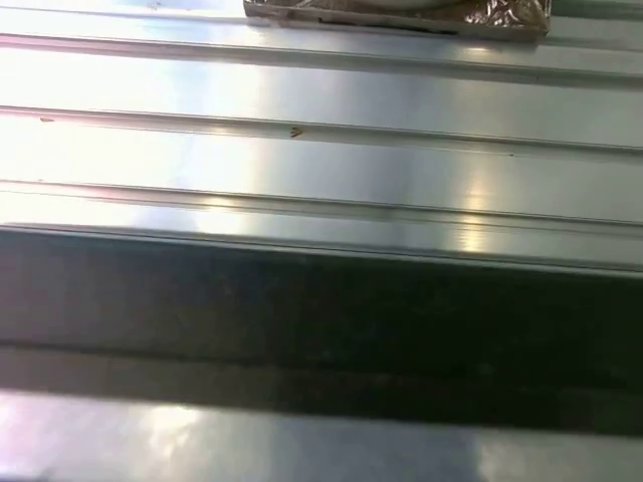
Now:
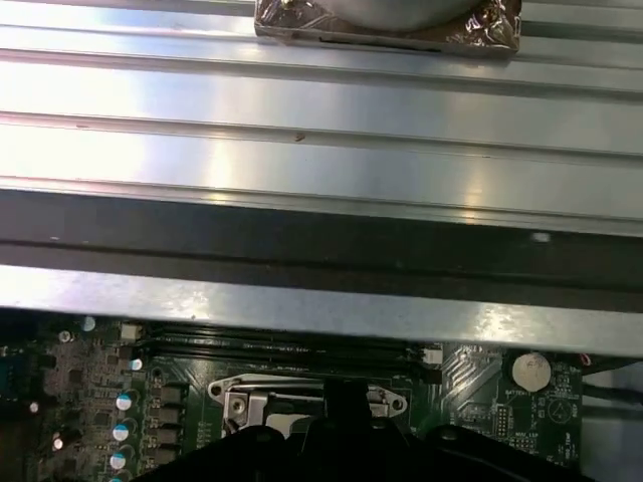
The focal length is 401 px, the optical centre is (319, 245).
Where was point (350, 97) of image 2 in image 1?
[355, 87]
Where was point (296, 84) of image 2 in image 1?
[293, 72]
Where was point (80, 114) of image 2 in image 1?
[42, 107]
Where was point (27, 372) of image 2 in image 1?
out of view
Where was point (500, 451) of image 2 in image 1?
on the gripper
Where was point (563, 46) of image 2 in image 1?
[599, 28]
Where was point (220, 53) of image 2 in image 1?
[204, 37]
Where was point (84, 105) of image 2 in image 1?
[47, 97]
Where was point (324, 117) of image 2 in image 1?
[324, 110]
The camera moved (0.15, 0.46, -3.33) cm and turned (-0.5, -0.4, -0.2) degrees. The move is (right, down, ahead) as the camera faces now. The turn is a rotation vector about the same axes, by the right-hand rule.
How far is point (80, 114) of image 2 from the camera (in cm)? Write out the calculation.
In image 1: (42, 107)
Lens distortion: small
Without the rotation = (42, 107) rotated by (0.5, 0.4, 0.2) degrees = (46, 103)
Parallax in x = 46 − 80 = -34 px
Pixels from centre = 46 − 319 = -273 px
Depth = (focal length × move right − pixels from centre × move ahead) / parallax = (401 × 0.15 − (-273) × (-3.33)) / (-34) = (60.15 − 909.09) / (-34) = -848.94 / (-34) = 25.0 cm
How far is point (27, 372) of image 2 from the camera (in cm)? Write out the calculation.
In image 1: out of view, so can't triangulate
Depth ≈ 20.6 cm
